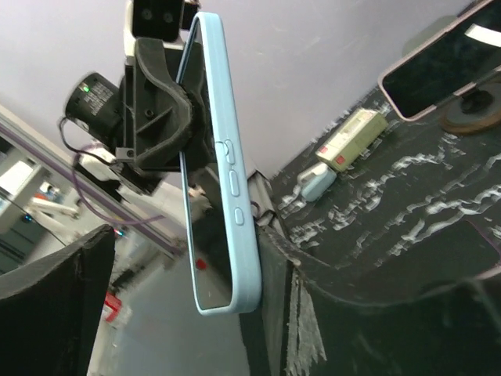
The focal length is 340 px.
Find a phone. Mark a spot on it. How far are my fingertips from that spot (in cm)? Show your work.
Where the fingertips would meet: at (182, 231), depth ≈ 14.9 cm
Phone: at (481, 43), depth ≈ 38.4 cm
Forward = object depth - fingertip depth = 38.4 - 14.9 = 23.5 cm
Right of the fingertips ≈ 33.0 cm
Down from the fingertips ≈ -18.7 cm
Distance = √(forward² + right² + down²) = √(23.5² + 33.0² + (-18.7)²) = 44.6 cm
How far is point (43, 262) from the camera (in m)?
0.098
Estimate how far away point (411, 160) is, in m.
0.484
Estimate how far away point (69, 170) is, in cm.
79.9
